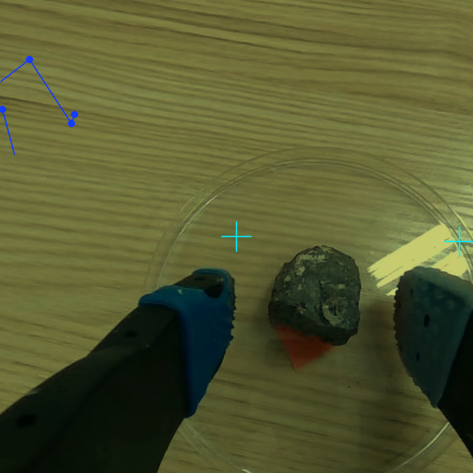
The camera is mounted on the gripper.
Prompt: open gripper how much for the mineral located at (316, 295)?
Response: 0.022 metres

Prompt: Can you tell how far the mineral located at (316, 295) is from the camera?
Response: 0.112 metres

